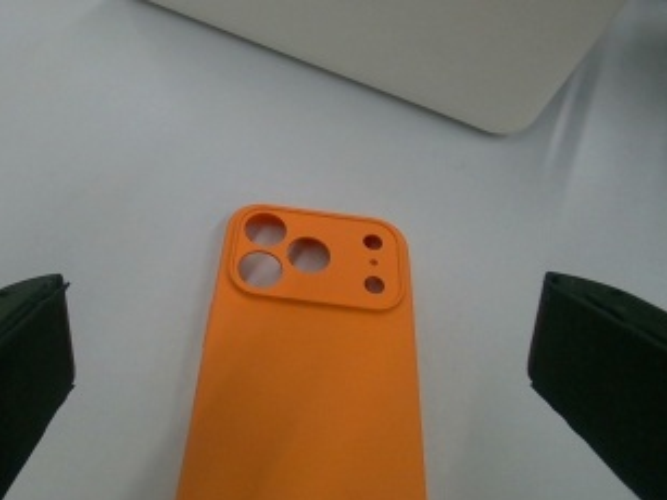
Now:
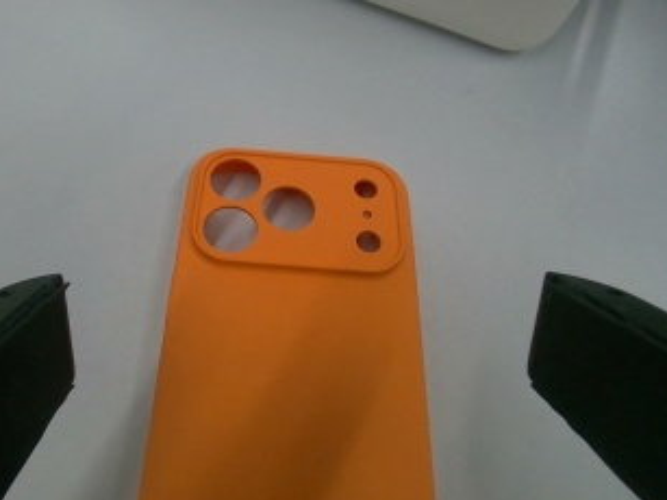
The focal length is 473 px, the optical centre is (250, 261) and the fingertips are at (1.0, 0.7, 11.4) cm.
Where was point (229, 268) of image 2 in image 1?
[258, 301]
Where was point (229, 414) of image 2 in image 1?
[253, 422]
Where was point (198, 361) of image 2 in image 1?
[230, 377]
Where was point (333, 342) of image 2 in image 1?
[342, 365]
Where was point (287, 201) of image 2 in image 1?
[307, 248]
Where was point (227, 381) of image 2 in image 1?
[252, 394]
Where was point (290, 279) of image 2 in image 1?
[308, 312]
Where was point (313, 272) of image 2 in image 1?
[328, 307]
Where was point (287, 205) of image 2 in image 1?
[307, 252]
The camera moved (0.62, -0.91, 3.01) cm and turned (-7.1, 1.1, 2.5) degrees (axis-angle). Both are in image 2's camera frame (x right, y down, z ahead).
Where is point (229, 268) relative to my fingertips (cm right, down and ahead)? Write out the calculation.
Match in image 1: (258, 301)
Lens distortion: small
Corrected for the turn = (258, 301) rotated by (7.1, -1.1, -2.5) degrees = (249, 242)
Shift in y = 242 - 268 = -26 px
Pixels from centre = 242 - 261 = -19 px
Depth = (focal length * move down - pixels from centre * move ahead) / shift = (473 * (-0.91) - (-19) * 3.01) / (-26) = (-430.43 - (-57.19)) / (-26) = -373.24 / (-26) = 14.4 cm
Right of the camera = (x - centre x) * depth / focal length = (229 - 250) * 14.4 / 473 = -0.6 cm
Down from the camera = (y - centre y) * depth / focal length = (268 - 261) * 14.4 / 473 = 0.2 cm
Offset = (right, down, depth) - fingertips = (-0.6, 0.2, 14.4) - (1.0, 0.7, 11.4) = (-1.6, -0.5, 3.0) cm
Is that point where the fingertips would close? no
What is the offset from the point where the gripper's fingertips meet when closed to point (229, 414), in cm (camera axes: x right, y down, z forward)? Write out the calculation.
Match in image 1: (253, 422)
Lens distortion: small
Corrected for the turn = (253, 422) rotated by (7.1, -1.1, -2.5) degrees = (249, 359)
Shift in y = 359 - 414 = -55 px
Pixels from centre = 359 - 261 = 98 px
Depth = (focal length * move down - pixels from centre * move ahead) / shift = (473 * (-0.91) - 98 * 3.01) / (-55) = (-430.43 - 294.98) / (-55) = -725.41 / (-55) = 13.2 cm
Right of the camera = (x - centre x) * depth / focal length = (229 - 250) * 13.2 / 473 = -0.6 cm
Down from the camera = (y - centre y) * depth / focal length = (414 - 261) * 13.2 / 473 = 4.3 cm
Offset = (right, down, depth) - fingertips = (-0.6, 4.3, 13.2) - (1.0, 0.7, 11.4) = (-1.6, 3.6, 1.8) cm
Is that point where the fingertips would close? no
